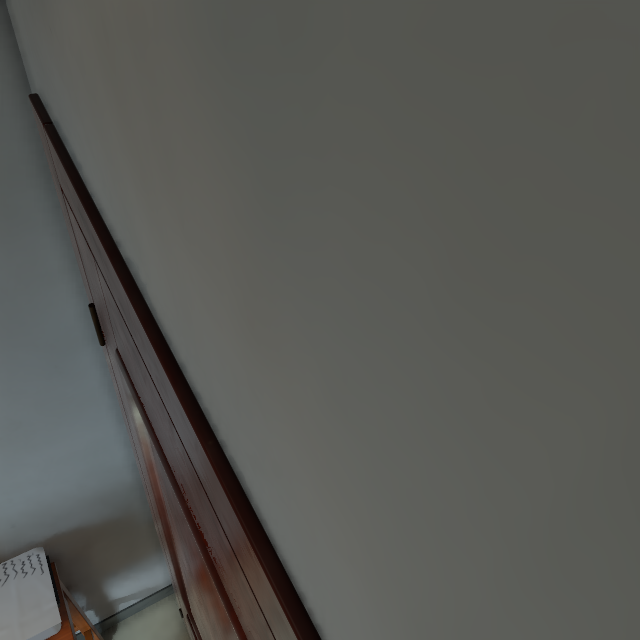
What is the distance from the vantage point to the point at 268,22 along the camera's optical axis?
0.143 m

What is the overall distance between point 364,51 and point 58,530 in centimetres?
169.3

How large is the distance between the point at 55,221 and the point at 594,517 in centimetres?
94.0

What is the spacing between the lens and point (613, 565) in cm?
10.0

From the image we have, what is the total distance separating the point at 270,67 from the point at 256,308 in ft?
0.325

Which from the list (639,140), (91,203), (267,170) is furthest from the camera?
(91,203)

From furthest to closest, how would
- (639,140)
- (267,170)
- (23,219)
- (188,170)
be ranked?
(23,219) > (188,170) > (267,170) > (639,140)

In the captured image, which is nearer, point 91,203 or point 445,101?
point 445,101

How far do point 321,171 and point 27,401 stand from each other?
1.165 meters

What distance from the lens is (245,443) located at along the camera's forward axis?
0.321 m

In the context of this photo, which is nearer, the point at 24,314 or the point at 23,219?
the point at 23,219

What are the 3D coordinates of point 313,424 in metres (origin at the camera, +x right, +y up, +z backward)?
(-0.002, -0.039, -0.212)

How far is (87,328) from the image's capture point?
1080 mm

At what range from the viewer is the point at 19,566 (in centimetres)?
144.2

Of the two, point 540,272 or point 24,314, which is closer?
point 540,272

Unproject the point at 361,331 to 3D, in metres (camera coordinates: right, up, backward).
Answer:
(0.011, -0.003, -0.154)

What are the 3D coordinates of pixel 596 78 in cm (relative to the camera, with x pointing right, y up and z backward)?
(3.6, 3.2, -7.4)

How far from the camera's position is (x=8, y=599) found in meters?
1.392

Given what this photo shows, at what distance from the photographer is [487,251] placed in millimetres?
102

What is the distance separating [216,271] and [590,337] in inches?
7.65

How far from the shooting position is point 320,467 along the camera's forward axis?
0.724 ft

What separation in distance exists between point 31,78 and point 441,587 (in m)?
0.758

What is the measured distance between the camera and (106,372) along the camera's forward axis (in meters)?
1.191
